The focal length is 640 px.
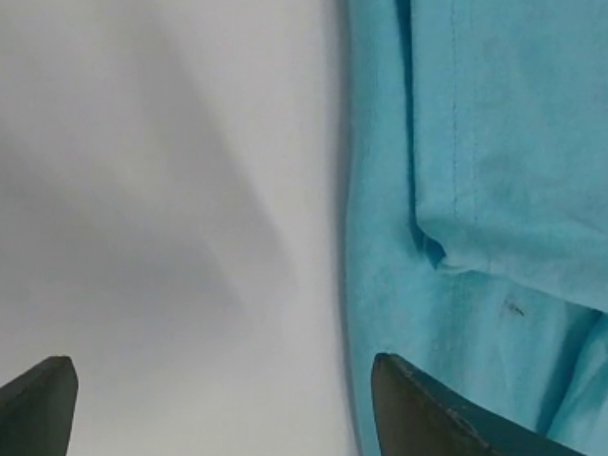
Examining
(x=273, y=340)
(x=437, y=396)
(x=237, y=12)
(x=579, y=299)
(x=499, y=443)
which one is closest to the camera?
(x=499, y=443)

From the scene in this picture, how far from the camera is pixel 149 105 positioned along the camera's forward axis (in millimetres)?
154

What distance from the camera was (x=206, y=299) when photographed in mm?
172

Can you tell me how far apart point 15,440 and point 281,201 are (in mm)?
95

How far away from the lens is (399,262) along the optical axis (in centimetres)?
18.7

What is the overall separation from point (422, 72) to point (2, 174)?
10.5 cm

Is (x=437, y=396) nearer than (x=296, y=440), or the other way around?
(x=437, y=396)

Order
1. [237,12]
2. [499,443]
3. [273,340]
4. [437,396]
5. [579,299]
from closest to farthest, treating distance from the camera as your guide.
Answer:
[499,443]
[437,396]
[237,12]
[273,340]
[579,299]

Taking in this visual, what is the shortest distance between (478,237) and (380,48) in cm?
6.1

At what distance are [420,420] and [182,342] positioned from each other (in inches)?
3.15

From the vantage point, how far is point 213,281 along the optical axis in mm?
172

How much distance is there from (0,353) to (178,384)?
5.0 cm

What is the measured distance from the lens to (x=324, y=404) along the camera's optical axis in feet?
0.648

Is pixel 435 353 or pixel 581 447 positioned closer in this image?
pixel 435 353

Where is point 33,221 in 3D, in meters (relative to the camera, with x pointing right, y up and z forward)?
(-0.066, 0.002, 0.149)

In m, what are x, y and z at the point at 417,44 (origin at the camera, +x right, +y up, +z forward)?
(0.027, 0.044, 0.162)

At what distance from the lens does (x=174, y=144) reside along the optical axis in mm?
158

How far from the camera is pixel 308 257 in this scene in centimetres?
18.2

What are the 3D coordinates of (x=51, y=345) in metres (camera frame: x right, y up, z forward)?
(-0.066, -0.030, 0.158)

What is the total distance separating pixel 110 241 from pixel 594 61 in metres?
0.141

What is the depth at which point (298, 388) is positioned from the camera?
192 mm

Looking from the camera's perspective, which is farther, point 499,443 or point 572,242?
point 572,242

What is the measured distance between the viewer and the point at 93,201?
0.154 m
